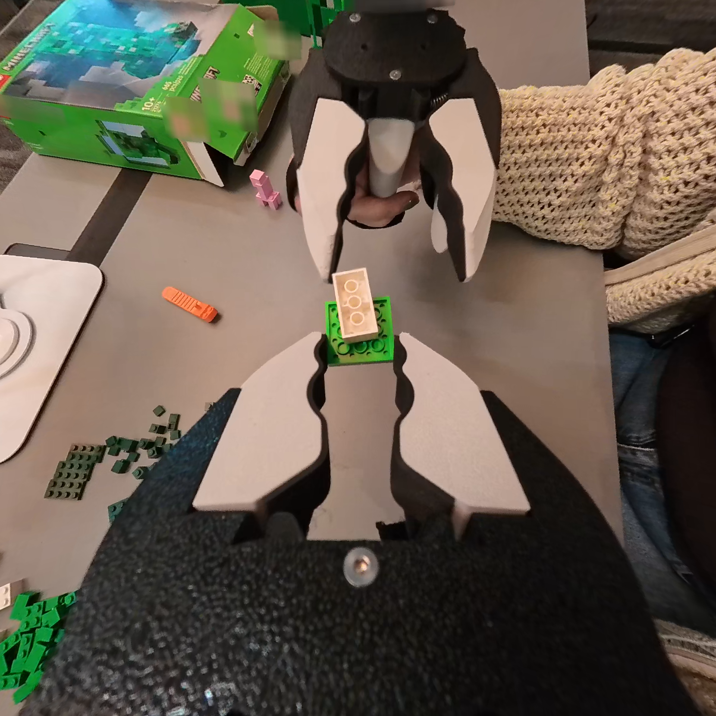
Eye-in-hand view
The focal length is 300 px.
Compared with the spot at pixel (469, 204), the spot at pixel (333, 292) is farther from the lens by 19.1 centimeters.
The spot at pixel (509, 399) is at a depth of 28.2 centimeters.
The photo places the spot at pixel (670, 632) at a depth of 25.7 centimeters.
